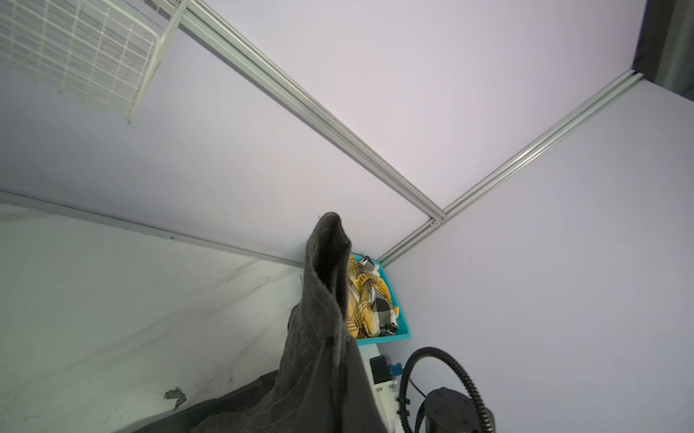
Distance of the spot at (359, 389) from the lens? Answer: 6.7 cm
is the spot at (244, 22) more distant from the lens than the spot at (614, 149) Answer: No
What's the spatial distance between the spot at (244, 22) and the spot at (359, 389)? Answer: 40.5 cm
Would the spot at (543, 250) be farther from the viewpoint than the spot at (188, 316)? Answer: Yes
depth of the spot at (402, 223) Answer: 80.8 cm
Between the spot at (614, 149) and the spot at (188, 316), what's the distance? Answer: 103.1 cm
